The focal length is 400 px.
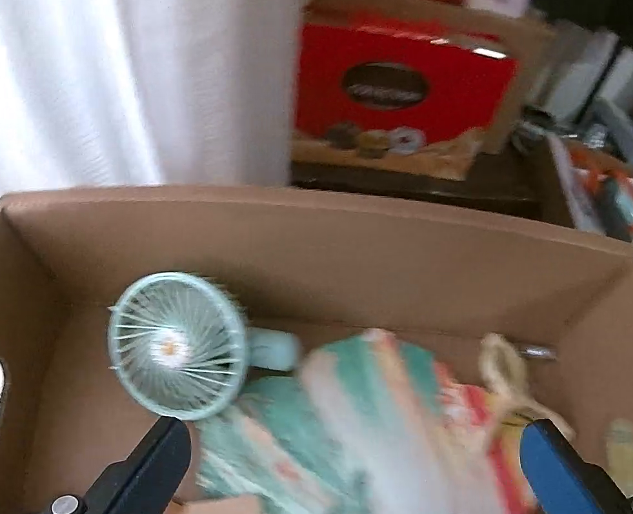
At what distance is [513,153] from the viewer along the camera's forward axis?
0.707 m

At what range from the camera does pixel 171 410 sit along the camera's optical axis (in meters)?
0.199

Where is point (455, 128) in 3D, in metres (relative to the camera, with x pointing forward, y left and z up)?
(0.549, -0.200, 0.197)

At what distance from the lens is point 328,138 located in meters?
0.570

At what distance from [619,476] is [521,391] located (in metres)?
0.090

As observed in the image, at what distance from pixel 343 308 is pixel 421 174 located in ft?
1.466

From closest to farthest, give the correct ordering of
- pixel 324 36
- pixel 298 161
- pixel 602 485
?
pixel 602 485
pixel 324 36
pixel 298 161

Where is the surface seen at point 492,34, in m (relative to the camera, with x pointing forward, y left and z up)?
(0.490, -0.248, 0.343)

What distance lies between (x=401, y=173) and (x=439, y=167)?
0.064m

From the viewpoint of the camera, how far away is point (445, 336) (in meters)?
0.262

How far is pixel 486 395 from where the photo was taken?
227 mm

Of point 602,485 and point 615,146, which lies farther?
point 615,146

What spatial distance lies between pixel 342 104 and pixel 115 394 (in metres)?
0.449

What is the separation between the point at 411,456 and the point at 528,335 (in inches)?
5.09

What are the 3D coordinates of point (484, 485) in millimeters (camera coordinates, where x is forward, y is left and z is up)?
(187, -95, -129)

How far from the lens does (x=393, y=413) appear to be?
8.85 inches

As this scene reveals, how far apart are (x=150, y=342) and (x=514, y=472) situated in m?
0.231

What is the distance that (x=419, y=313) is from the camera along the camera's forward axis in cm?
24.5

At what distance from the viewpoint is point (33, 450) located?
195mm

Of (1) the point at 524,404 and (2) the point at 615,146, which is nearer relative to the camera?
(1) the point at 524,404

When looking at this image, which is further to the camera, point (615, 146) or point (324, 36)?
point (615, 146)

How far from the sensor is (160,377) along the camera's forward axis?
0.686ft

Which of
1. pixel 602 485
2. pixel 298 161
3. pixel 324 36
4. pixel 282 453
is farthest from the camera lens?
pixel 298 161
